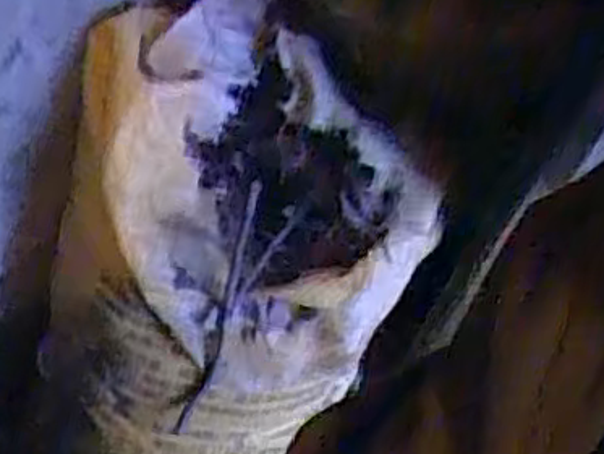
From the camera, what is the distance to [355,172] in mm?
1065

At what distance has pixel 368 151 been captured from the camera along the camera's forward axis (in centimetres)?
107.3

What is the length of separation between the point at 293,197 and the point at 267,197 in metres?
0.03

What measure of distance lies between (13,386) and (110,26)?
46.8cm

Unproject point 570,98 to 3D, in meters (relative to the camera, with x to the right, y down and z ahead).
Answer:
(0.288, -0.136, 1.172)

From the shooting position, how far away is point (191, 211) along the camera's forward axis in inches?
40.52

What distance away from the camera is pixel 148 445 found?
3.815ft

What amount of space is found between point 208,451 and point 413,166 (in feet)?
1.30

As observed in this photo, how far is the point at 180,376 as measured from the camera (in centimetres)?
108.8

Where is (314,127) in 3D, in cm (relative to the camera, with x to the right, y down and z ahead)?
(1.0, -10.3, 108.9)

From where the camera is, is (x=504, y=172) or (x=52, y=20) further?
(x=504, y=172)

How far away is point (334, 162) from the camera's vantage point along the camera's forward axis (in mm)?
1068

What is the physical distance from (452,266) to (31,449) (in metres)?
0.58

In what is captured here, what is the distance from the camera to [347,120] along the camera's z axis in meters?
1.10

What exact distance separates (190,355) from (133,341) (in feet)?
0.21

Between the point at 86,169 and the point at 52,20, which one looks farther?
the point at 86,169

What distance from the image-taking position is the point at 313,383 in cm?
109.9

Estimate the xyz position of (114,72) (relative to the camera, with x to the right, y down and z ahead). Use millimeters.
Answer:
(-204, -164, 1084)

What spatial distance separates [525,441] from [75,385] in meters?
0.95

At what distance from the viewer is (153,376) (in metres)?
1.09

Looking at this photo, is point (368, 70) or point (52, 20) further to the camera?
point (368, 70)
